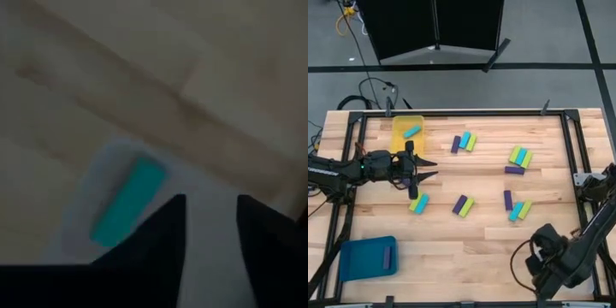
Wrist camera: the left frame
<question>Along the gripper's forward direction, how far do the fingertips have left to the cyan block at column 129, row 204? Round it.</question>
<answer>Approximately 10 centimetres</answer>
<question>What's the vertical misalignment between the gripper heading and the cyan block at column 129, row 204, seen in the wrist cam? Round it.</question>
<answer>6 centimetres down</answer>
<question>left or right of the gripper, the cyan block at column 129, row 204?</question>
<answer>Left</answer>
